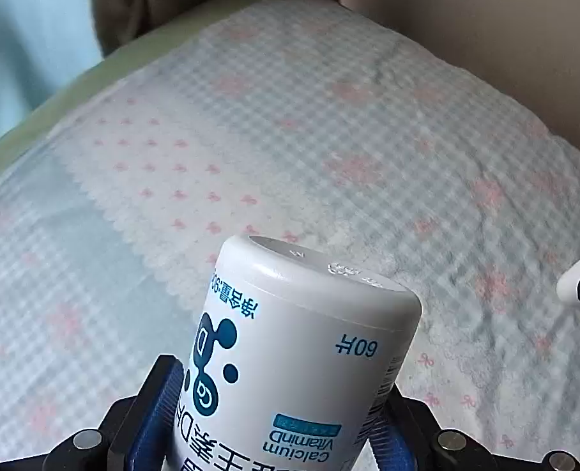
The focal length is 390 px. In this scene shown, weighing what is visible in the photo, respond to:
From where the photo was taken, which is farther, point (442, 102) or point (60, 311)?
point (442, 102)

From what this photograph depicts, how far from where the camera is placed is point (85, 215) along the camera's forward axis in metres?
0.429

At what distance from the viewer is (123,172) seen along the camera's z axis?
0.453m

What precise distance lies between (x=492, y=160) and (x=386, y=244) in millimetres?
191

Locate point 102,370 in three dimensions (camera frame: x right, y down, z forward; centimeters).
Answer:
(-19.0, 13.5, 34.9)

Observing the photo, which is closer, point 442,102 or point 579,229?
point 579,229

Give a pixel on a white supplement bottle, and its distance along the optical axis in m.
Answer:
[290,405], 0.069 m

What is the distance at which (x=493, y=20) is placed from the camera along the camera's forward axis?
53.8cm

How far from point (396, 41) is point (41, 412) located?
0.708m

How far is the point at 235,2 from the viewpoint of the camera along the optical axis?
61.7cm

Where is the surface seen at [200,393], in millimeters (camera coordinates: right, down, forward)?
(-19, 33, 77)

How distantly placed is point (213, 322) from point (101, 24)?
0.693 metres

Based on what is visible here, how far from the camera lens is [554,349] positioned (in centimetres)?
33.7

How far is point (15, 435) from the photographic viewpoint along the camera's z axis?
31.2 cm

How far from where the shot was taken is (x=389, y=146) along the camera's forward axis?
45.4cm

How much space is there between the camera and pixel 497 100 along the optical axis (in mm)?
503

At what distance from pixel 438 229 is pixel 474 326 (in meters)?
0.111

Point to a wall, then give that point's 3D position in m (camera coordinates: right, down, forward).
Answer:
(559, 2), at (0.413, -0.364, 0.415)

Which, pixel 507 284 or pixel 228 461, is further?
pixel 507 284
